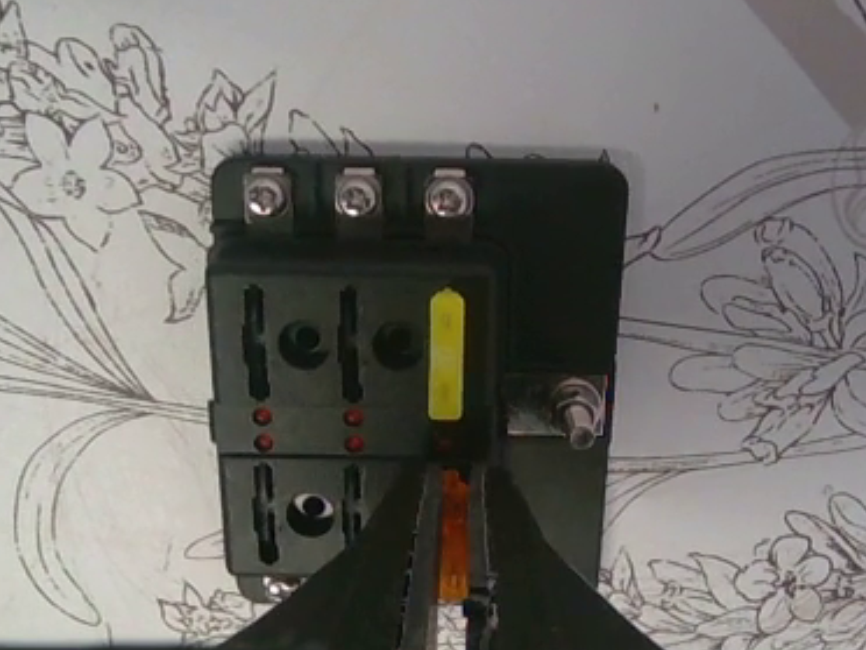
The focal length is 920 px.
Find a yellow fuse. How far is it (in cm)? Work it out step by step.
Position in the image: (448, 308)
Edges: (444, 420), (448, 290)
Apparent span = sqrt((448 - 444)**2 + (420 - 290)**2) = 130 px
Physical span ~ 2.2 cm
Depth = focal length * physical span / apparent span = 920 * 2.2 / 130 = 15.6 cm
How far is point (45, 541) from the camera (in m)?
0.18
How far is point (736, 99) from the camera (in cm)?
15.5
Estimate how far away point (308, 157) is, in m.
0.15
